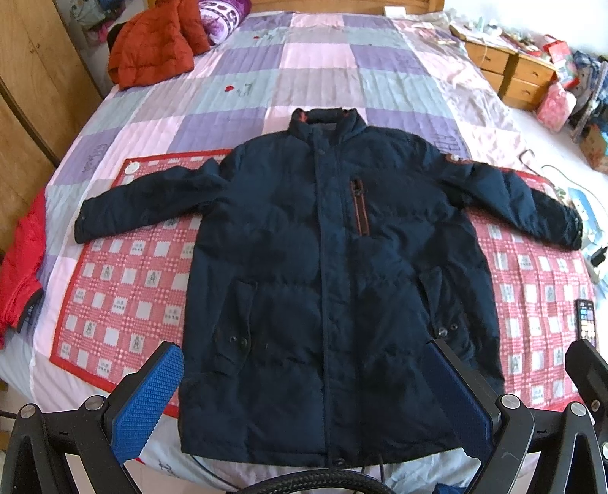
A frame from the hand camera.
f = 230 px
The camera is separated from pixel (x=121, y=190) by five hundred sixty-seven millimetres.
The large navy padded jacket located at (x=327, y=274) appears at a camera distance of four hundred seventy-one millimetres.
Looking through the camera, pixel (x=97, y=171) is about six hundred forty-five millimetres away.
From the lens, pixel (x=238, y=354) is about four hundred twenty-three millimetres away.
